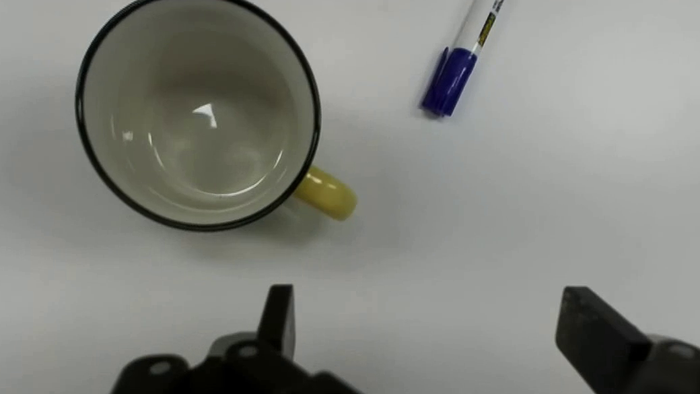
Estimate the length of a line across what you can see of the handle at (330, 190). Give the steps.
Real size ≈ 1.7 cm
Edge pixels: (319, 209), (337, 179)
Size in the image = √((337 − 319)² + (209 − 179)²) = 35 px
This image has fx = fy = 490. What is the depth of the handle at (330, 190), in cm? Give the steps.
Depth = focal length × real size ÷ size in the image = 490 × 1.7 ÷ 35 = 23.8 cm
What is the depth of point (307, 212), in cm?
29.4
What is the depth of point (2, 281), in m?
0.27
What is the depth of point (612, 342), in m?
0.13
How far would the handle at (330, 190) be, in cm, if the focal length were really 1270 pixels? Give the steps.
Depth = focal length × real size ÷ size in the image = 1270 × 1.7 ÷ 35 = 61.7 cm
